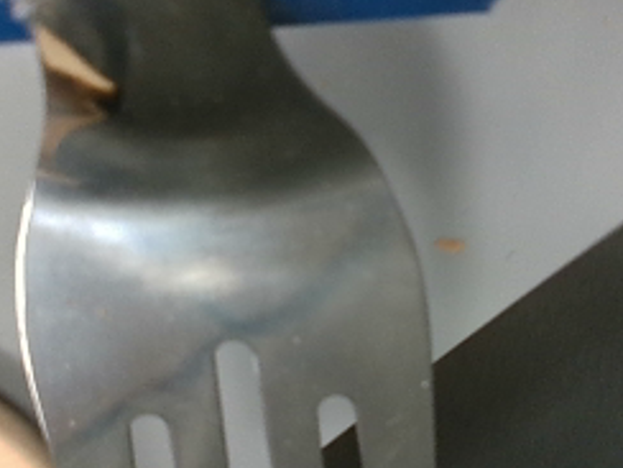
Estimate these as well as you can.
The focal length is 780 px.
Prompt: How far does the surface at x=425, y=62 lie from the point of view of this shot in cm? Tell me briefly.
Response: I'd say 14.5 centimeters.

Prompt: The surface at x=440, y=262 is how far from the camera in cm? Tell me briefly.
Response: 16.6 centimeters or so.

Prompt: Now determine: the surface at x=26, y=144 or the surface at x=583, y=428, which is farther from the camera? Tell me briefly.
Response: The surface at x=583, y=428 is further.

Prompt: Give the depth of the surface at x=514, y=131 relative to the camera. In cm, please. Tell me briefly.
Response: The surface at x=514, y=131 sits about 15.5 centimeters away.

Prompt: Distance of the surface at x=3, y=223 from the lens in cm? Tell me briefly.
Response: That's 14.5 centimeters.

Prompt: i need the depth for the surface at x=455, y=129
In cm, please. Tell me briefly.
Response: 15.3 centimeters or so.

